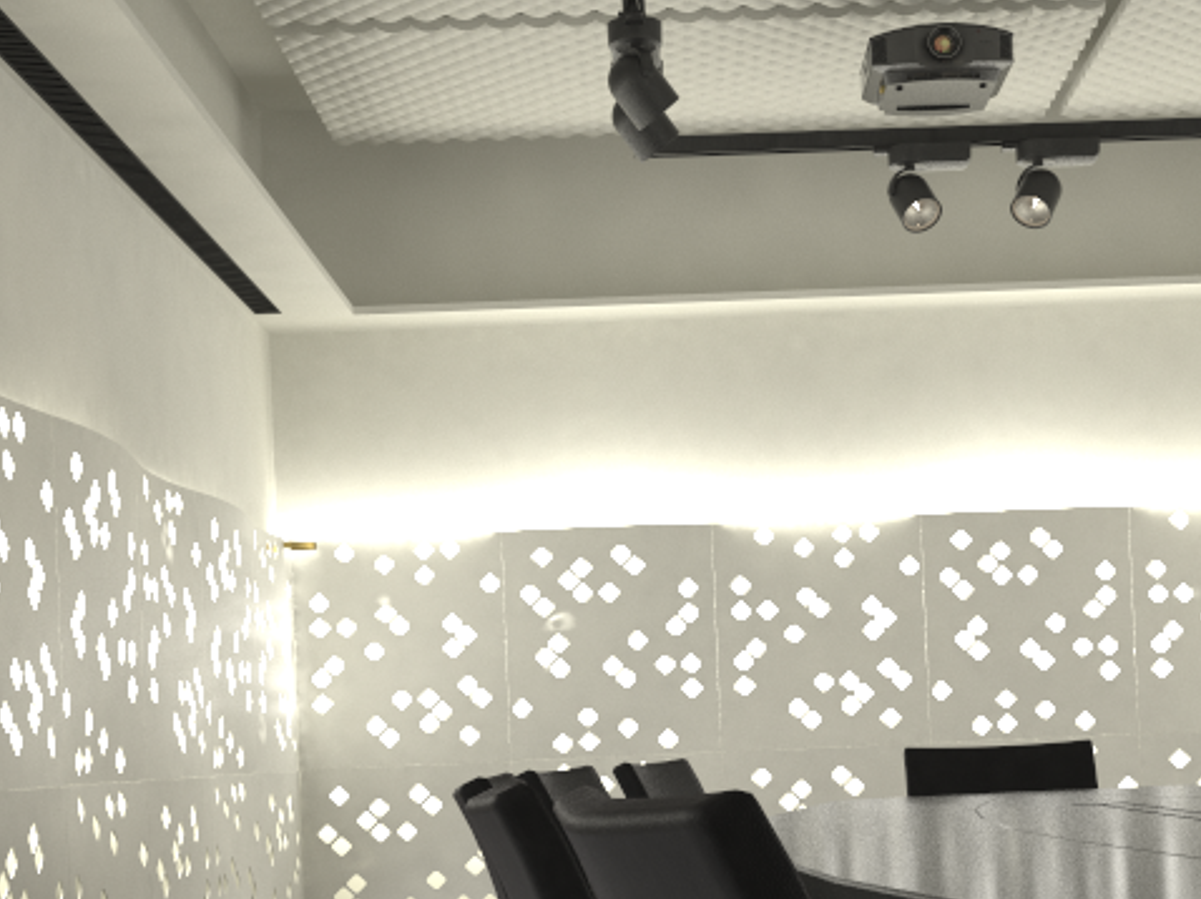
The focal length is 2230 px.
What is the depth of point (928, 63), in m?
5.112
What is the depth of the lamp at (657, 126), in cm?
419.4
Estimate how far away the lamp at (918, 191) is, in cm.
485.0
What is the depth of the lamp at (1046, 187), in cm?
486.8
